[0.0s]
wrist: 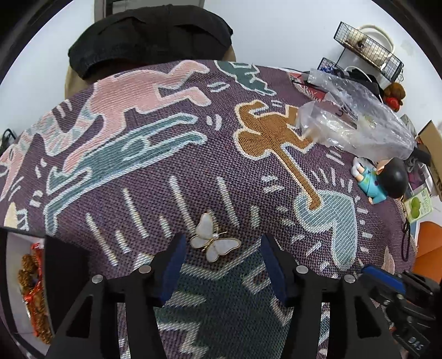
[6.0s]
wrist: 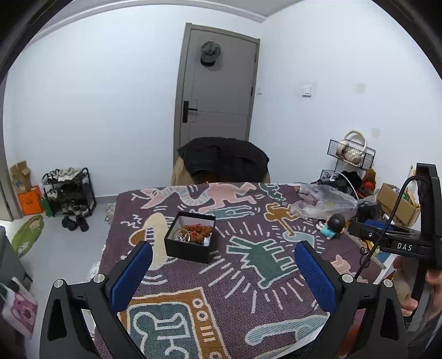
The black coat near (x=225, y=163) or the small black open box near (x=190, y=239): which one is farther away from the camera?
the black coat

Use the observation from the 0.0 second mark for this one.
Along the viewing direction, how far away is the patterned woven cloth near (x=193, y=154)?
approximately 18.1 cm

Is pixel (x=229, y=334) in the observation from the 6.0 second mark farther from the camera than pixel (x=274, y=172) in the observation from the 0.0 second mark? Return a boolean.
true

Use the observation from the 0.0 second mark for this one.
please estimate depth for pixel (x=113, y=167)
approximately 15.7 cm

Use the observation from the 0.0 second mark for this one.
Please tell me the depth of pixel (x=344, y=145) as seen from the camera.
approximately 19.0 cm

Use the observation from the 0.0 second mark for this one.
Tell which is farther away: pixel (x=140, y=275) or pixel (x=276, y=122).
pixel (x=276, y=122)

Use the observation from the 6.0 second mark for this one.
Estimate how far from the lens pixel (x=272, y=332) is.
approximately 22.8 cm

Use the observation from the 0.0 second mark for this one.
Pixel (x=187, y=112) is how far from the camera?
approximately 21.4 cm

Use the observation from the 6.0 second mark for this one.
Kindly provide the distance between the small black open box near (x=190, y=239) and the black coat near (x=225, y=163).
approximately 57.2 cm

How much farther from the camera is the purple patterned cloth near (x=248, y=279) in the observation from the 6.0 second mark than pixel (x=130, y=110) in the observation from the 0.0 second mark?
14.5 cm

